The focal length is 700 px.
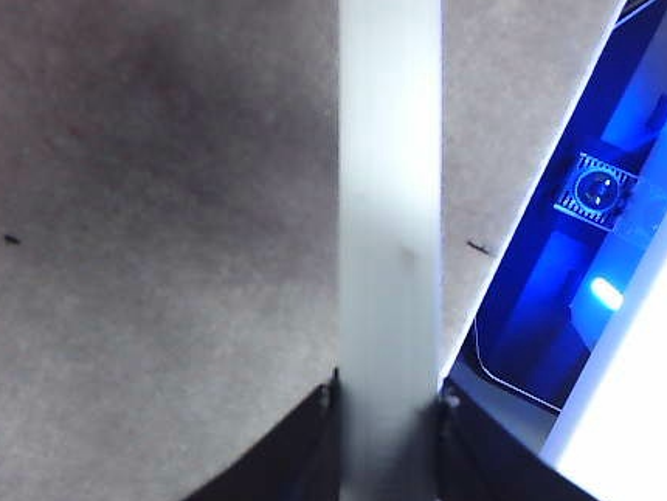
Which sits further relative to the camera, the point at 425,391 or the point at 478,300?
the point at 478,300

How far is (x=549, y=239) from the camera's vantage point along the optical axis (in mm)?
838

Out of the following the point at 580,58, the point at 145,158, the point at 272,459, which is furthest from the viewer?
the point at 145,158

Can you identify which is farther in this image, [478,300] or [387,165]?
[478,300]

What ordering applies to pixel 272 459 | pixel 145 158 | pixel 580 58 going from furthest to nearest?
1. pixel 145 158
2. pixel 580 58
3. pixel 272 459

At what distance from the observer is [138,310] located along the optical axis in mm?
251

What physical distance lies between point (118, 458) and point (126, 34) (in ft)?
0.480

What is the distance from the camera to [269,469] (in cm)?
9.6

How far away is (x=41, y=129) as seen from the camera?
0.248m

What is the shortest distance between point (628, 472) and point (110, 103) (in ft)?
0.714

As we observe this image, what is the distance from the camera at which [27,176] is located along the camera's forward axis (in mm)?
251

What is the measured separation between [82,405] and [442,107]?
0.533ft

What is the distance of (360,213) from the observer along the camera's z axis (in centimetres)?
11.7

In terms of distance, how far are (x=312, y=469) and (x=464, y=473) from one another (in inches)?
0.87

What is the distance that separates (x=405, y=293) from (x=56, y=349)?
17.8 centimetres

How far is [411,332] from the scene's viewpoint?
11.7 centimetres

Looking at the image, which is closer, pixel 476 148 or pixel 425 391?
pixel 425 391

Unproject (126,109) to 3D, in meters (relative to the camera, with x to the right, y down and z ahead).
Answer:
(-0.069, -0.047, 0.244)

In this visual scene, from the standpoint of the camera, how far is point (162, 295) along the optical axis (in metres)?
0.249

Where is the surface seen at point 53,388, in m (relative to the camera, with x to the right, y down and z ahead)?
(-0.098, 0.049, 0.257)

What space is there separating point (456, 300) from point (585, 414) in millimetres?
60

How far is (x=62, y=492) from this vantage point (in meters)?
0.260

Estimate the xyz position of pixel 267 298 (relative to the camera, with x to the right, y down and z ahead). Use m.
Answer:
(-0.023, 0.017, 0.245)
